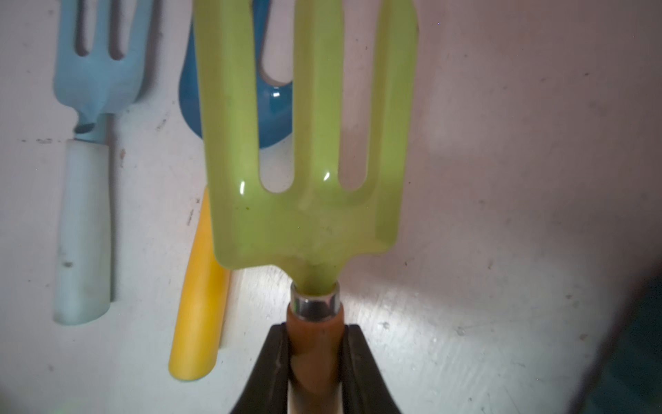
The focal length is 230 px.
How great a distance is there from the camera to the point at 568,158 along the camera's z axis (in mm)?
109

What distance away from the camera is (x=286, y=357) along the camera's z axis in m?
0.08

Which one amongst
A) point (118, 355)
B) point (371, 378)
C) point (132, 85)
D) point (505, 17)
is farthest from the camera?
point (118, 355)

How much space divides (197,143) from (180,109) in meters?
0.02

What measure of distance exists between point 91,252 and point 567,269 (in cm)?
26.3

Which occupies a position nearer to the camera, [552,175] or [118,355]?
[552,175]

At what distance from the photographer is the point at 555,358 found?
119 mm

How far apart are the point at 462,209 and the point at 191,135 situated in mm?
155

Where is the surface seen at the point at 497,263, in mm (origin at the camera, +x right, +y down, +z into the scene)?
(91, 27, 119)

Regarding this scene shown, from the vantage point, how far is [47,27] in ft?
0.47

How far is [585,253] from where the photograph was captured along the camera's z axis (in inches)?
4.42

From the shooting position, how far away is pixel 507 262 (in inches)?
4.64

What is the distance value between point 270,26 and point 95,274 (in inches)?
6.77

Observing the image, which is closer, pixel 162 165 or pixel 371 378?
pixel 371 378

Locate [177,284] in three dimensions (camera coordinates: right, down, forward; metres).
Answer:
(-0.092, 0.047, 0.149)

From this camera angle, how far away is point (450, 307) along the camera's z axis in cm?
12.5

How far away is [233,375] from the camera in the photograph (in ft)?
0.49

